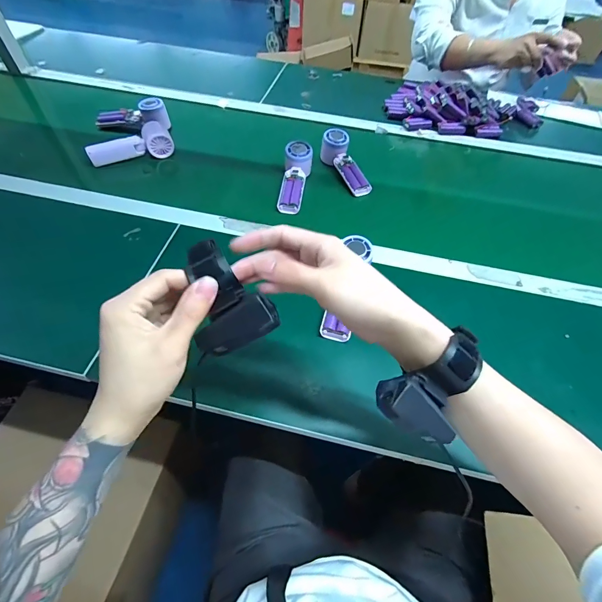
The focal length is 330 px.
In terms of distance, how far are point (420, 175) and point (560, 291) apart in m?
0.918

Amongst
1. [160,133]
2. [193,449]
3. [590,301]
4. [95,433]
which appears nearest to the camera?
[95,433]

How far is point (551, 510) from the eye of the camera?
26.6 centimetres

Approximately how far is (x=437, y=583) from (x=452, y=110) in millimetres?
942

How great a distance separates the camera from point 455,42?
2.753 feet

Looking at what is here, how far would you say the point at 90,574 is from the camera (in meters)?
0.609

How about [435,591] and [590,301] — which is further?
[590,301]

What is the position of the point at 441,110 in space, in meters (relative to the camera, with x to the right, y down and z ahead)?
(0.344, -0.466, 0.811)

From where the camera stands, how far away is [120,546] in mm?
648

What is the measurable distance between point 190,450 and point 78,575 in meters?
0.286

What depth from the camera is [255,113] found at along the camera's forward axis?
83.3 cm

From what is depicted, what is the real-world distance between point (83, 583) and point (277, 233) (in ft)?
2.446

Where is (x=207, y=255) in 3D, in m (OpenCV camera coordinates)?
(-0.077, -0.037, 0.272)

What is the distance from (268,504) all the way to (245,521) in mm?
39

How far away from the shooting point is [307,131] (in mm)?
831

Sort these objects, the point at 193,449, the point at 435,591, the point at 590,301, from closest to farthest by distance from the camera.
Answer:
the point at 435,591
the point at 590,301
the point at 193,449

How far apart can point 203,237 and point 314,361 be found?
1.009 feet

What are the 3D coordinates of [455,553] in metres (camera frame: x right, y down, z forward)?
(0.224, 0.367, 0.481)

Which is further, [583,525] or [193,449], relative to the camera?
[193,449]

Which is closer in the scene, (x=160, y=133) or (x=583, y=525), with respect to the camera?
(x=583, y=525)

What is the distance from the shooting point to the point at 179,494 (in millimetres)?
812

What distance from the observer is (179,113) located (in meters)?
0.836

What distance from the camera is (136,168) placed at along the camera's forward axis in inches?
28.16
